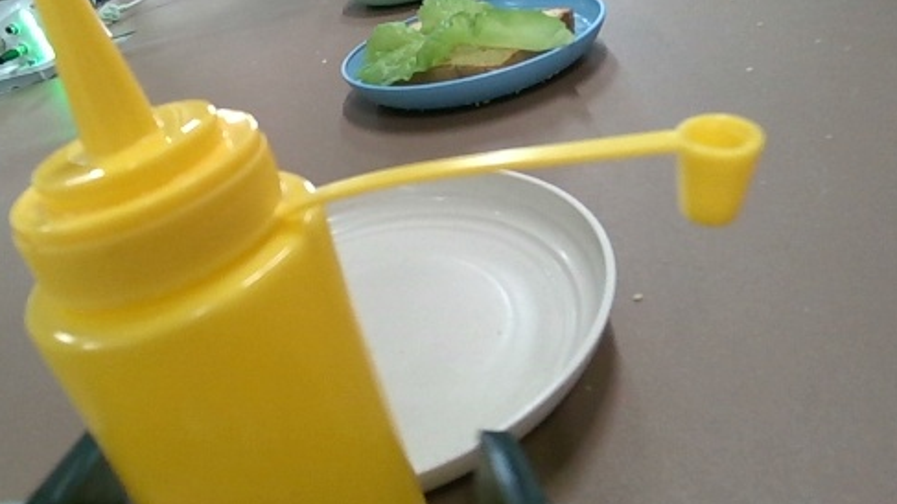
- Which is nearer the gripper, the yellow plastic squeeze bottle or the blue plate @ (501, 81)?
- The yellow plastic squeeze bottle.
